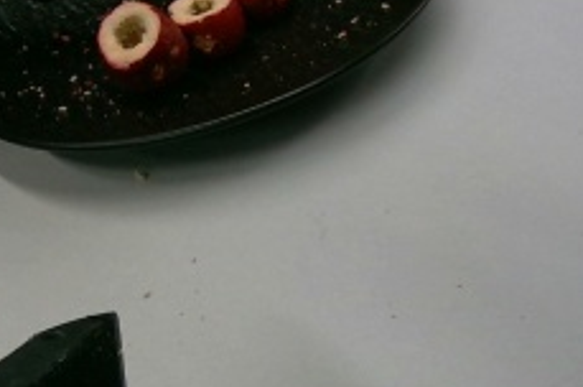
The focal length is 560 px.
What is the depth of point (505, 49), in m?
0.21
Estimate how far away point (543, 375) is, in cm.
12.8
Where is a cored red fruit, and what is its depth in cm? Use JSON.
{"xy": [143, 47], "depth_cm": 18.9}
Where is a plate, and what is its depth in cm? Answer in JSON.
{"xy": [39, 95], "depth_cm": 21.3}
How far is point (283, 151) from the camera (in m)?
0.19
